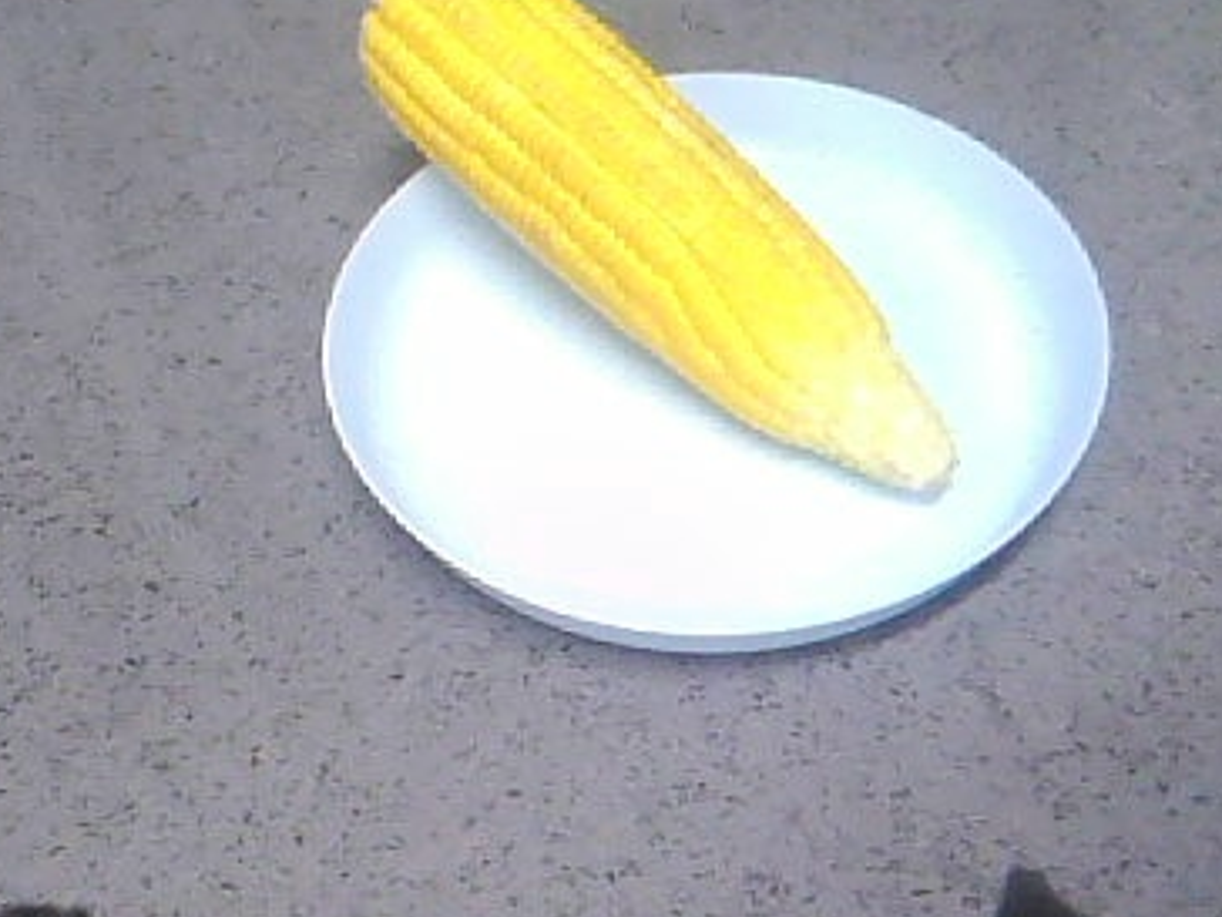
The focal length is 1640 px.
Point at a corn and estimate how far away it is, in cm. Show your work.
Pixel: (495, 72)
Edge pixels: (591, 301), (732, 148)
Apparent size = √((732 − 591)² + (301 − 148)²) = 208 px
Physical size ≈ 4.6 cm
Distance = focal length × physical size / apparent size = 1640 × 4.6 / 208 = 36.3 cm
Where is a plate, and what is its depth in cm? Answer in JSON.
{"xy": [538, 451], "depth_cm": 38.9}
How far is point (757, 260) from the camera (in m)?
0.36
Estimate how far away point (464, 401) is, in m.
0.40
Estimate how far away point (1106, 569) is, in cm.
36.5
